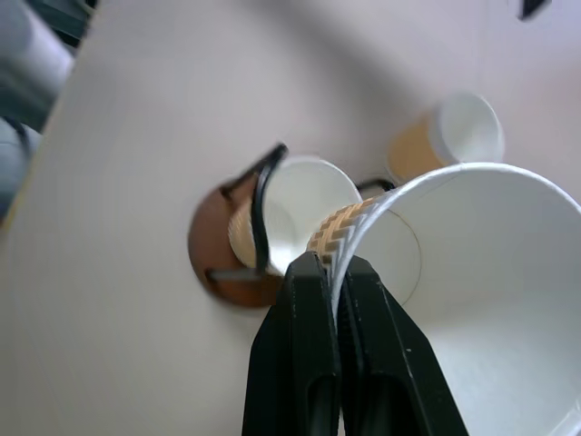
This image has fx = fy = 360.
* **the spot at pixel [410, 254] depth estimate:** 140 millimeters.
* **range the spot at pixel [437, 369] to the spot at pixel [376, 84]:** 376 millimeters.
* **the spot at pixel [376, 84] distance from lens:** 387 millimeters.
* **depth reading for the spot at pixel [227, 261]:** 278 millimeters.
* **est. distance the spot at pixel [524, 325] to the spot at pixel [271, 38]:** 319 millimeters.
